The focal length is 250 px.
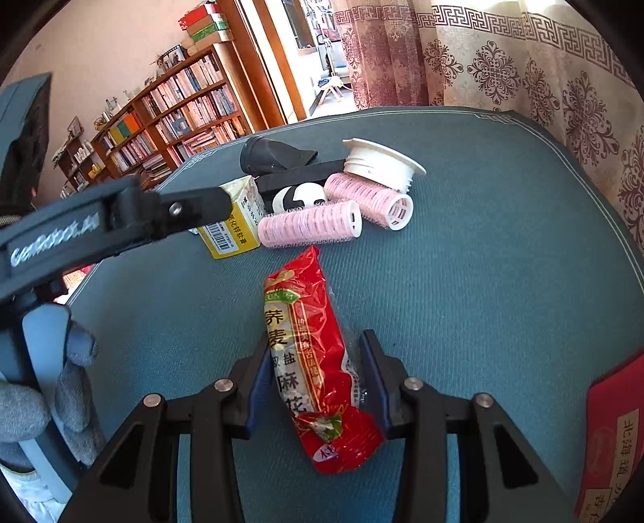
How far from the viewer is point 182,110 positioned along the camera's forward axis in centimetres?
125.5

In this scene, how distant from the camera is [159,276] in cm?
21.2

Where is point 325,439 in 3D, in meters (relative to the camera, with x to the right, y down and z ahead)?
(0.003, 0.064, 0.080)

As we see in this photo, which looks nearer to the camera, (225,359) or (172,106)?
(225,359)

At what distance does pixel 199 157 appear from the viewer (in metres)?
0.504

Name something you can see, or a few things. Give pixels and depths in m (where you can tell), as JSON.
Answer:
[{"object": "red box", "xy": [612, 435]}, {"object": "red snack bag", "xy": [314, 354], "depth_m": 0.096}]

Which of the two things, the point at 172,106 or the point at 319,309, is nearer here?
the point at 319,309

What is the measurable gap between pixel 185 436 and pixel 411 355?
0.137 metres

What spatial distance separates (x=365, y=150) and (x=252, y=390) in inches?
6.04

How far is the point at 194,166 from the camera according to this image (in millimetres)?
457

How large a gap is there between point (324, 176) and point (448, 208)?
10.5cm

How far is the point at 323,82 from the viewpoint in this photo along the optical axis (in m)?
2.633

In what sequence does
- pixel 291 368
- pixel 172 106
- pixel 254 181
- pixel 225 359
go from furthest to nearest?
pixel 172 106 > pixel 254 181 > pixel 225 359 > pixel 291 368

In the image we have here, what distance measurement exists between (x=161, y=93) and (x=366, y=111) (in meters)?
1.694

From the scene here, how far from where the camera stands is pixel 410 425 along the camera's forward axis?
0.060 meters

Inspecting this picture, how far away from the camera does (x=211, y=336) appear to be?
14.9cm

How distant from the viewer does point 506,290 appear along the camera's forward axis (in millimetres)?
114

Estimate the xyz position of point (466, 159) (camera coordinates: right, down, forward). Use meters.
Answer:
(0.160, -0.123, 0.207)
